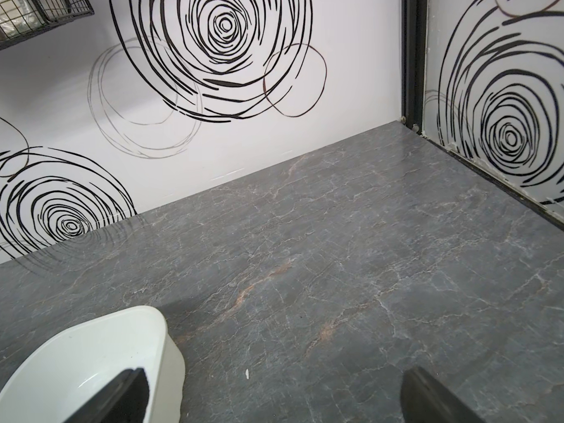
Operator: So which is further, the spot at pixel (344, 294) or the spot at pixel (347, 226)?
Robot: The spot at pixel (347, 226).
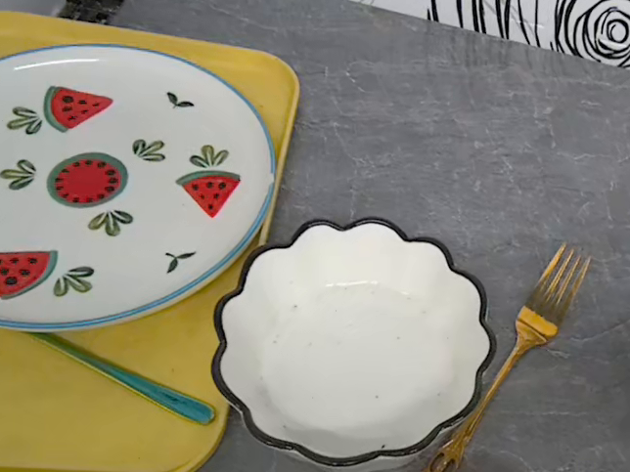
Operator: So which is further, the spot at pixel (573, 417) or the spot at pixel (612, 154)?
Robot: The spot at pixel (612, 154).
